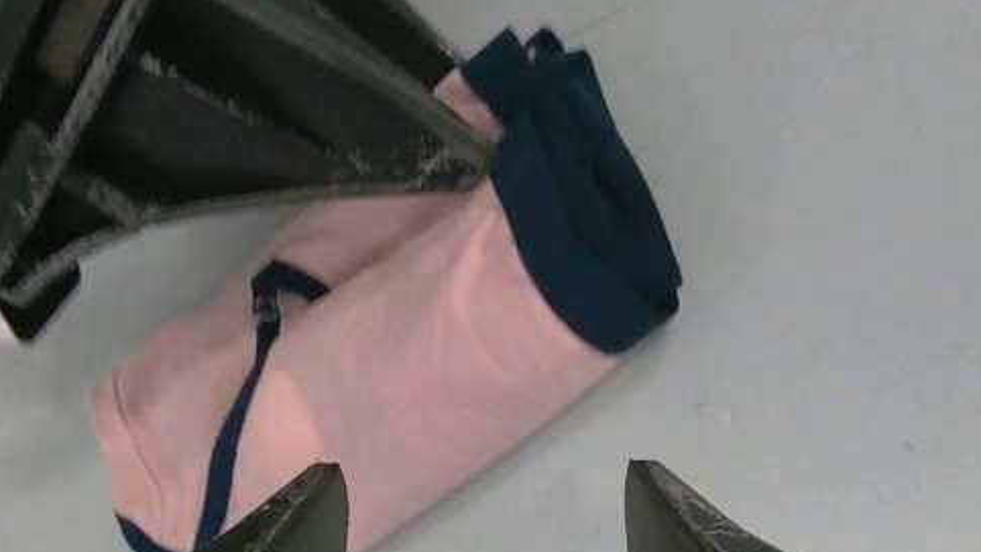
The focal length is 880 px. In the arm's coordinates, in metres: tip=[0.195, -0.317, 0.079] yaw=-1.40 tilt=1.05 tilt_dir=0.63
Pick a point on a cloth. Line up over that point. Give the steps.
Cloth: pixel (430, 314)
Going straight down, the gripper lands at: (666, 457)
Offset right in the picture ≈ -0.053 m
Offset up in the picture ≈ 0.034 m
Picture right, in the arm's axes = (cos(yaw), sin(yaw)) = (cos(-1.40), sin(-1.40)) = (0.170, -0.985)
Picture up, in the arm's axes = (-sin(yaw), cos(yaw)) = (0.985, 0.170)
Move = offset right * picture right + offset up * picture up = -0.053 * (0.170, -0.985) + 0.034 * (0.985, 0.170) = (0.024, 0.058) m
Target = tip + move = (0.195, -0.317) + (0.024, 0.058) = (0.219, -0.259) m
Distance to move = sqrt(0.024^2 + 0.058^2) = 0.063 m
Lined up before moving (within 0.02 m)? 0.063 >= 0.02, so no
